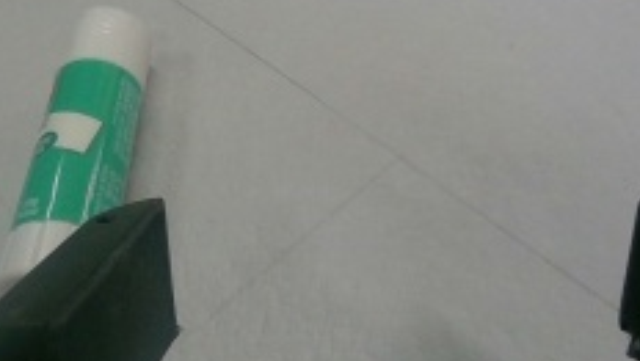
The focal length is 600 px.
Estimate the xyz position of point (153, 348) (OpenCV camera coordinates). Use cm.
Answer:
(-2.5, 2.6, 9.1)

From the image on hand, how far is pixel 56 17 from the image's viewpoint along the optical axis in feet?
0.78

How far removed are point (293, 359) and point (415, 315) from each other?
3.2 centimetres

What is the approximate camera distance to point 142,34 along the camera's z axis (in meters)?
0.20

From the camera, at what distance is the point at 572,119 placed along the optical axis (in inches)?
7.08

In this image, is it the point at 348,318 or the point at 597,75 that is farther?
the point at 597,75

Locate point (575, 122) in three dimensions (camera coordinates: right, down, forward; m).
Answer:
(0.078, -0.018, 0.179)

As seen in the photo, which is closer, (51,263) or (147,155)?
(51,263)

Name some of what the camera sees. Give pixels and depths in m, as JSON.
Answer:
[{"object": "glue stick", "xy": [75, 141], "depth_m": 0.160}]

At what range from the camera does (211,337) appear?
0.492ft

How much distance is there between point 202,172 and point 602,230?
11.5cm

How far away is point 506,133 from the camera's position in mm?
179

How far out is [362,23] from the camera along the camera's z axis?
217mm

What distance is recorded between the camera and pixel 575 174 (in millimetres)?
168

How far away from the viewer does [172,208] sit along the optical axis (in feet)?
0.58

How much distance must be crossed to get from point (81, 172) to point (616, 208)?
0.14m

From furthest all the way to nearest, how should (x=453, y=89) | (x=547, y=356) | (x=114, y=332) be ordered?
(x=453, y=89), (x=547, y=356), (x=114, y=332)

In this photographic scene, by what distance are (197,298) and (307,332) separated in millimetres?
31
